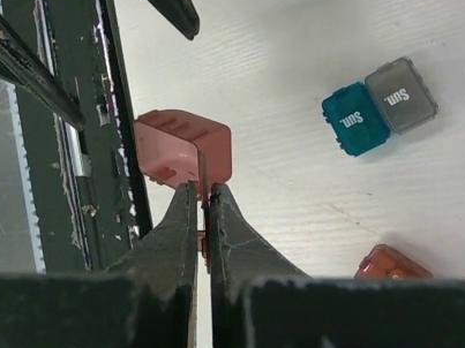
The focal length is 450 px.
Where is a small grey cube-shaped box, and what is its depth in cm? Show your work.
Pixel: (398, 90)
Edges: (383, 65), (418, 124)
Apparent span = sqrt((418 - 383)^2 + (124 - 65)^2) = 69 px
Physical span: about 3.9 cm
Distance from the camera = focal length * physical span / apparent span = 450 * 3.9 / 69 = 25.4 cm
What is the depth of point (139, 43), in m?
0.366
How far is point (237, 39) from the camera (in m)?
0.326
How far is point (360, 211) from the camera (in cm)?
28.9
